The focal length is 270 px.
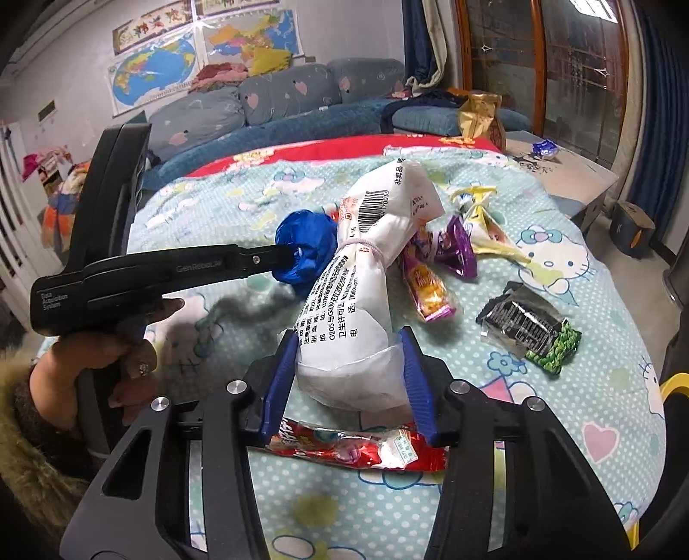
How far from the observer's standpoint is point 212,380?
15.9 cm

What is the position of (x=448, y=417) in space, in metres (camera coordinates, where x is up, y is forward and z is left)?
(-0.042, 0.065, -0.030)

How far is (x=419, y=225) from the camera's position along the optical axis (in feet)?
0.591

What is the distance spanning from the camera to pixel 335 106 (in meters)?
1.990

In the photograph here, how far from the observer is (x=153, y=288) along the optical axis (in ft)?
0.307

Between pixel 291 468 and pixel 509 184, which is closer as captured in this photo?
pixel 291 468

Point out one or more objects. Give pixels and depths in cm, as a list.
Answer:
- white tied bag [366,302]: 11.3 cm
- blue bag [306,246]: 19.1 cm

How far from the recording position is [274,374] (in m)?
0.084

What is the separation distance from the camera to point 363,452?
108 mm

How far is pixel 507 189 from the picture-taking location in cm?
28.6

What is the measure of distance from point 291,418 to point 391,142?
0.525m

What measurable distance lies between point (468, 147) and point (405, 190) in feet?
1.345

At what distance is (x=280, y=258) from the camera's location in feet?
0.604

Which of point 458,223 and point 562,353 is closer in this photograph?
point 562,353

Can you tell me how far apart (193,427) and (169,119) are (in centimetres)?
263.0

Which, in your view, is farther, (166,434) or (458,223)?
(458,223)

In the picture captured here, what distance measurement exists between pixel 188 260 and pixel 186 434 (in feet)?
0.238

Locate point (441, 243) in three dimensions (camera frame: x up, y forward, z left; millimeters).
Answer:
(25, 205, -79)
